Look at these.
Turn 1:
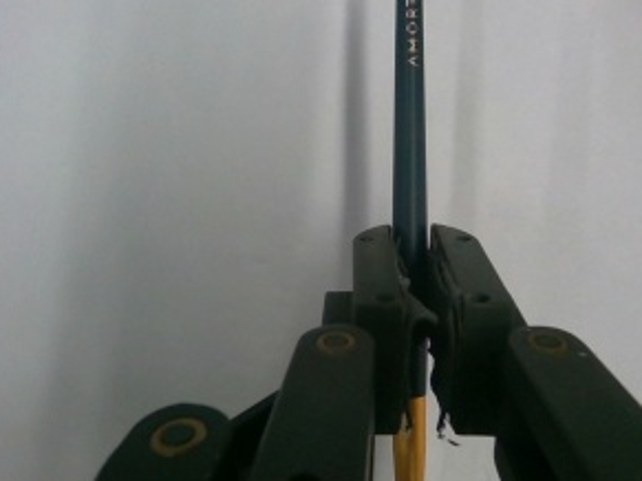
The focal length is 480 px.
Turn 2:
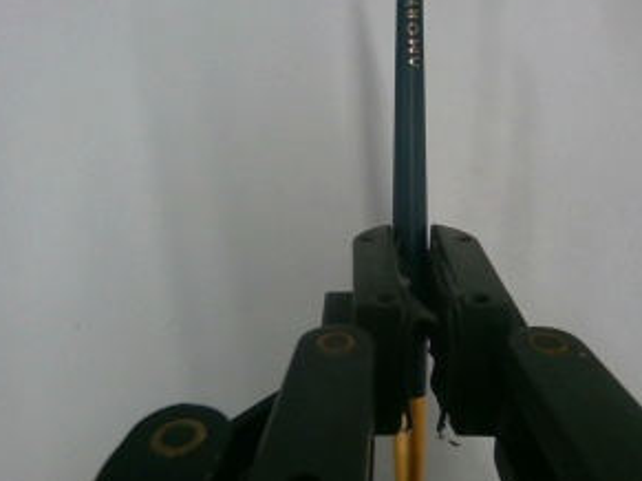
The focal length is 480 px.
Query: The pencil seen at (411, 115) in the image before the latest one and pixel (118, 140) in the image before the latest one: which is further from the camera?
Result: Pixel (118, 140) in the image before the latest one.
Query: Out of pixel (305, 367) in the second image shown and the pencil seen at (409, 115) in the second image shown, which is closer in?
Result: Pixel (305, 367) in the second image shown.
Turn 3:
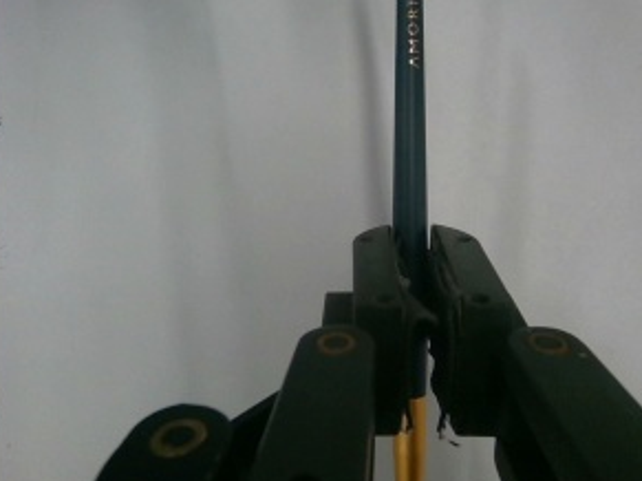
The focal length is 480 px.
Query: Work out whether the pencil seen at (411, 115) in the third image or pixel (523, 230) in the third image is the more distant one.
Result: Pixel (523, 230) in the third image.
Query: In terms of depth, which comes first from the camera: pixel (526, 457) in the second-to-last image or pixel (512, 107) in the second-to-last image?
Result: Pixel (526, 457) in the second-to-last image.
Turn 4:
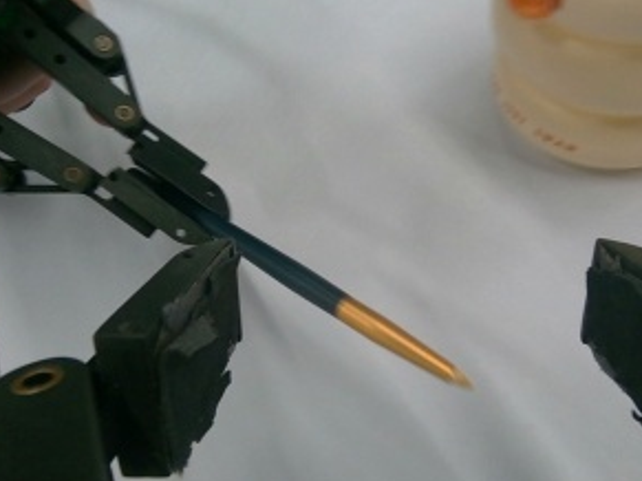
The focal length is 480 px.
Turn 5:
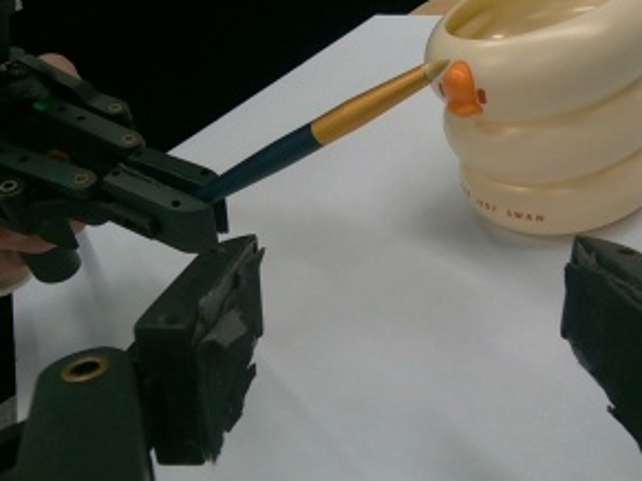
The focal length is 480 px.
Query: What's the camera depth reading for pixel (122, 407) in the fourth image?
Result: 2.8 inches.
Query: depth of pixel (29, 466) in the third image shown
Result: 6.4 inches.
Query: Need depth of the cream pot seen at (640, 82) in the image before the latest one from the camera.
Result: 5.7 inches.
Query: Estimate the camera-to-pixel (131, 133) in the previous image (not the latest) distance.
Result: 6.3 inches.
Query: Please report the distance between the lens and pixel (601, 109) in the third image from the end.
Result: 5.4 inches.
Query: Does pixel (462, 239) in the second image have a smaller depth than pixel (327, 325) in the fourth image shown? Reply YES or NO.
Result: YES.
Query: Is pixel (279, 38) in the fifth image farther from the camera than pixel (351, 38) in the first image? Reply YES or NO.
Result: YES.
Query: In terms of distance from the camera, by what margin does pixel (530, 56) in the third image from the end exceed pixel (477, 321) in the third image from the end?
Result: 2.9 inches.
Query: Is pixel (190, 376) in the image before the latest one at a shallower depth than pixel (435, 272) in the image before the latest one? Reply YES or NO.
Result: YES.
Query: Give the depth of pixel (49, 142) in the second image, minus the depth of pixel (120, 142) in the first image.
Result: 1.3 inches.
